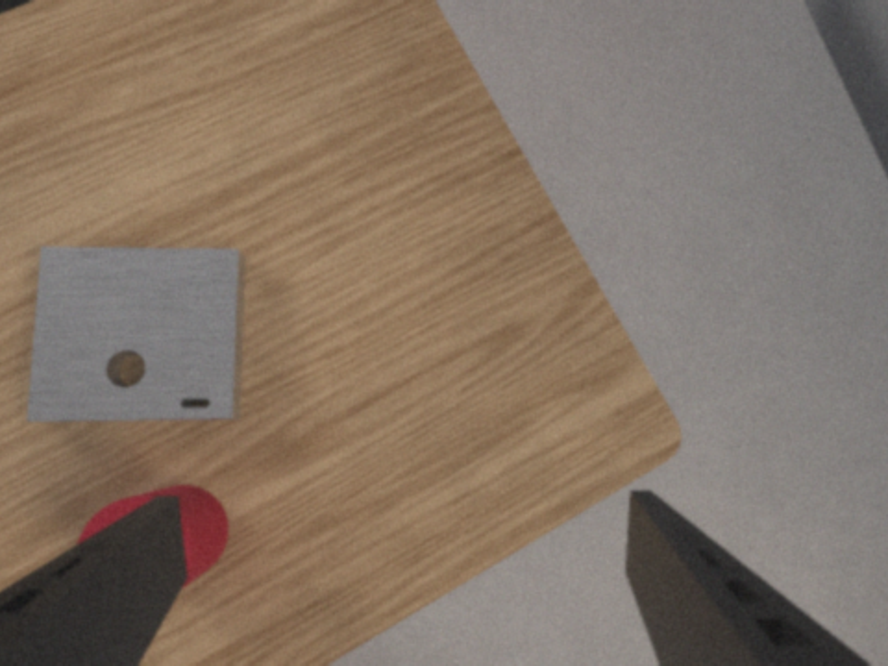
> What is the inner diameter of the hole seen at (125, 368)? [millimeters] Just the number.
19
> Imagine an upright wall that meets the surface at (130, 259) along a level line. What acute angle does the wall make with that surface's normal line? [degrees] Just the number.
0
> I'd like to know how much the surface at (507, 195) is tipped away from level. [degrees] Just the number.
0
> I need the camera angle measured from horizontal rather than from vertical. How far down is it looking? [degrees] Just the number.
81
